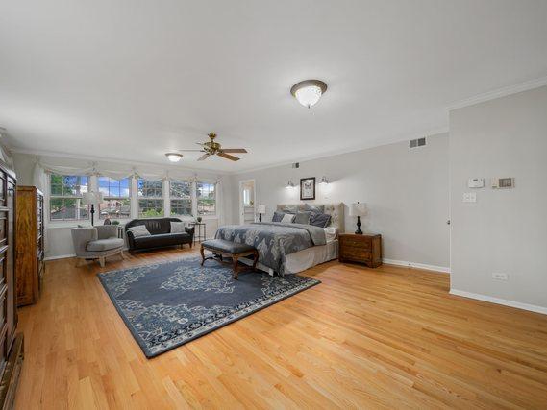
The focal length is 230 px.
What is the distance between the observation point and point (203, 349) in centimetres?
191

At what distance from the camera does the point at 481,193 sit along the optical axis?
281 centimetres

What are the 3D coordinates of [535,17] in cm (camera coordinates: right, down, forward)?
(181, -129, 164)

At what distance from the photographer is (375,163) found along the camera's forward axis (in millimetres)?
4764

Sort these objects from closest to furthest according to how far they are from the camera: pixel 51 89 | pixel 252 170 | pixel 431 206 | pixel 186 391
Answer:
pixel 186 391
pixel 51 89
pixel 431 206
pixel 252 170

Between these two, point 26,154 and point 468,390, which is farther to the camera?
point 26,154

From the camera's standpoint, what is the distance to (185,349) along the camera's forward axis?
1891 mm

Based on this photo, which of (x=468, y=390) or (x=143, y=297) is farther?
(x=143, y=297)

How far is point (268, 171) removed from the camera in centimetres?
702

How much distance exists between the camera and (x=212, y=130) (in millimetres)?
3705

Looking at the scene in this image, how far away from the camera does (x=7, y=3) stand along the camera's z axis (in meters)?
1.39

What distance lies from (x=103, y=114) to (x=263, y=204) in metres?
4.66

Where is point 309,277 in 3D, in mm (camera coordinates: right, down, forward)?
(566, 1156, 3745)

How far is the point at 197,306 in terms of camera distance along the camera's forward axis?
2644 mm

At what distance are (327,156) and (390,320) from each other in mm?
3964

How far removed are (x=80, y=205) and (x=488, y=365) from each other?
7.37 m

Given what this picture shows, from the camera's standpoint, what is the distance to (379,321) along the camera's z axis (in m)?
2.34

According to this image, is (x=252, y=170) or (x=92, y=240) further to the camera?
(x=252, y=170)

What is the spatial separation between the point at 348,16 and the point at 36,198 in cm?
371

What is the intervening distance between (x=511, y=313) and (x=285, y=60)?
3.41 metres

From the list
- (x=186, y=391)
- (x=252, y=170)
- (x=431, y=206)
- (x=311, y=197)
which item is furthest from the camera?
(x=252, y=170)

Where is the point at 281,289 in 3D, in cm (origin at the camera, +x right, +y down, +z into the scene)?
(10, 116, 319)

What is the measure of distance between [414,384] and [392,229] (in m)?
3.38
